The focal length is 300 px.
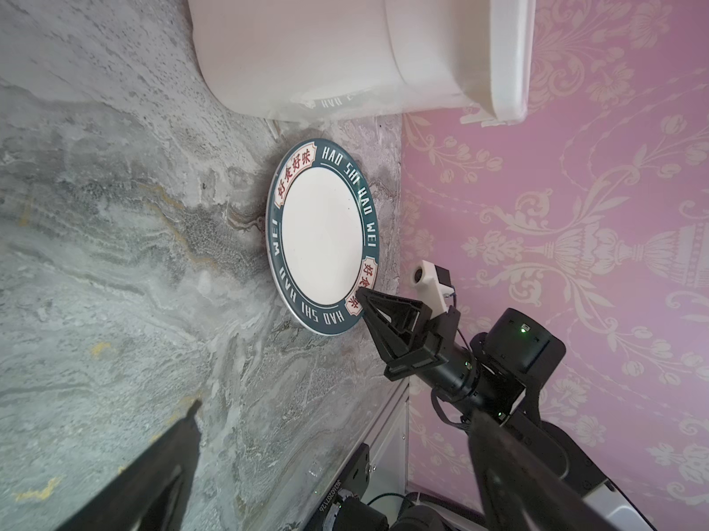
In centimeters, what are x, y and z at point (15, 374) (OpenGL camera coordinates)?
(-14.9, -4.5, -12.1)

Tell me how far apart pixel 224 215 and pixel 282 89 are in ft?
0.30

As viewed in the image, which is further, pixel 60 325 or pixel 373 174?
pixel 373 174

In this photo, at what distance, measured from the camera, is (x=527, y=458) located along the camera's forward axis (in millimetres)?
76

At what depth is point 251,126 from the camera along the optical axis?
0.740ft

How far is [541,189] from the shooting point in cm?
48.9

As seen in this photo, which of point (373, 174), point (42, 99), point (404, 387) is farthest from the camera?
point (404, 387)

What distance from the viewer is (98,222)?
0.14 metres

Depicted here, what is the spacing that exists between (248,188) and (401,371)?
241 millimetres

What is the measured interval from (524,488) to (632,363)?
563 mm

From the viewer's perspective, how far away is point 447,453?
2.142ft

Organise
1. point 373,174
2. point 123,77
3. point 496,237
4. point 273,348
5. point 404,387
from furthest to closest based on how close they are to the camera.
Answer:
point 404,387
point 496,237
point 373,174
point 273,348
point 123,77

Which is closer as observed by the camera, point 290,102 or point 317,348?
point 290,102

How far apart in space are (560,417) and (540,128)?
448 mm

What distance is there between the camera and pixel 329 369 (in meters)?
0.36

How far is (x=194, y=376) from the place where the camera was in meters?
0.20

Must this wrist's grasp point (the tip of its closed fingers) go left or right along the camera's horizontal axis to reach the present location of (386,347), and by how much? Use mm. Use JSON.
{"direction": "right", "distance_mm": 41}

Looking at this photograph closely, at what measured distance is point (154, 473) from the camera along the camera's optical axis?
70mm

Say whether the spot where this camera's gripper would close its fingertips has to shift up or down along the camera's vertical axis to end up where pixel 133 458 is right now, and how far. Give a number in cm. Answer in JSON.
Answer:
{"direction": "down", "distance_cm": 5.7}

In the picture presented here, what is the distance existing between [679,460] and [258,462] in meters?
0.61

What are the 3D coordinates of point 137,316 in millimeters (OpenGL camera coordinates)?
(-125, -27, -163)

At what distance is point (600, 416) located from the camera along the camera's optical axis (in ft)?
1.69

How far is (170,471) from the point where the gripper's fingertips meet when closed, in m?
0.04

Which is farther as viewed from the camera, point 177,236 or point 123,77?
point 177,236

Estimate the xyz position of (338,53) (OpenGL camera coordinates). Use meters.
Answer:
(-0.008, 0.091, -0.136)

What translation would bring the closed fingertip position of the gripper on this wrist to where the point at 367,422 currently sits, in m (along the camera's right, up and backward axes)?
(0.026, -0.180, -0.380)

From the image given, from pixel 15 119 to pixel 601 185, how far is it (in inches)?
23.86
